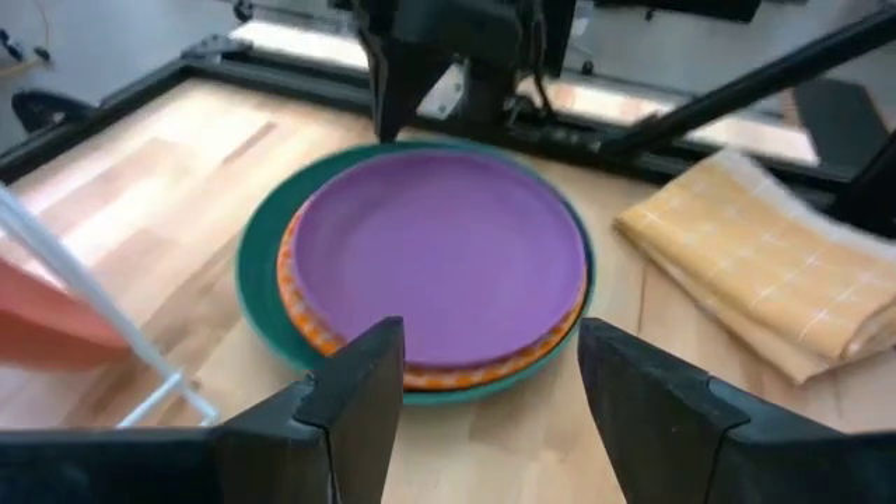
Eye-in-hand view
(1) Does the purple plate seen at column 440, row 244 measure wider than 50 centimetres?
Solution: no
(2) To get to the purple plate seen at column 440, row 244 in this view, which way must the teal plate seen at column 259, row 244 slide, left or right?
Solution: right
